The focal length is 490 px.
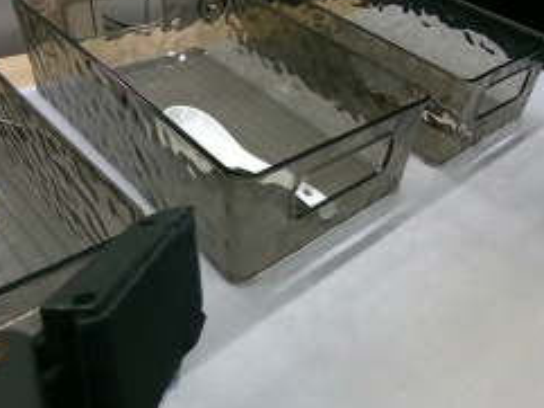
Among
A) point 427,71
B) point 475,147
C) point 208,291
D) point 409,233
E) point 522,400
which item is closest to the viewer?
point 522,400

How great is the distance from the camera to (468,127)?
1.185ft

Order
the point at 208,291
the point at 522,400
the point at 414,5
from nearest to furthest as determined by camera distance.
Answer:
the point at 522,400 → the point at 208,291 → the point at 414,5

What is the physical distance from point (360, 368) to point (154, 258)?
182mm

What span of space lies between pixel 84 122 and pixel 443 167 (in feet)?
0.862

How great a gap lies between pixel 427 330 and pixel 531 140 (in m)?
0.248

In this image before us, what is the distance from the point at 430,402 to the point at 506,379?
0.149 feet

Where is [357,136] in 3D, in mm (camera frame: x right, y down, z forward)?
(47, -37, 261)

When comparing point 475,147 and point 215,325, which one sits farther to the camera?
point 475,147

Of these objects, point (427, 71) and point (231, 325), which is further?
point (427, 71)

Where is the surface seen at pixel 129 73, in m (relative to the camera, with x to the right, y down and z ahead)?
(-0.120, -0.112, 0.440)

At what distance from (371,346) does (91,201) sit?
153 millimetres

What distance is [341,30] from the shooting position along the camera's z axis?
390 millimetres

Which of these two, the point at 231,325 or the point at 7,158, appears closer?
the point at 231,325

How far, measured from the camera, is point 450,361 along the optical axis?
0.242 m

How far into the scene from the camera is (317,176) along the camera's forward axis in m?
0.348

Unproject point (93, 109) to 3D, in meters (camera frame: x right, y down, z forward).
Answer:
(-0.110, -0.060, 0.326)

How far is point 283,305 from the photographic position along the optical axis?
26.6cm

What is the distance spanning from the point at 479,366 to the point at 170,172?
0.632 ft

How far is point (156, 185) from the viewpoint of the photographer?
0.977 ft

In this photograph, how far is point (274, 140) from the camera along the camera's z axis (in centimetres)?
37.8

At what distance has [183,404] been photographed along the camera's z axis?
8.79 inches

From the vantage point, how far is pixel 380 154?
354 millimetres
